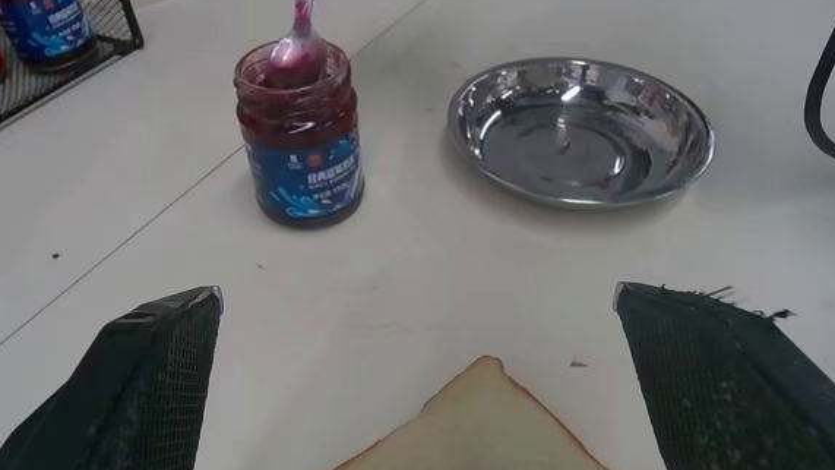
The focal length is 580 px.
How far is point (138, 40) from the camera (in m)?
0.447
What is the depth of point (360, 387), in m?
0.228
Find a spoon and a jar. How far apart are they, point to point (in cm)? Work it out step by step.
Spoon: at (300, 54), depth ≈ 26.3 cm
Jar: at (300, 131), depth ≈ 25.3 cm
Gap across the image ≈ 3.7 cm
Depth gap = 26.3 - 25.3 = 1.0 cm
Straight-line distance = √(gap across the image² + depth gap²) = √(3.7² + 1.0²) = 3.8 cm
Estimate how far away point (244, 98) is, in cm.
25.3
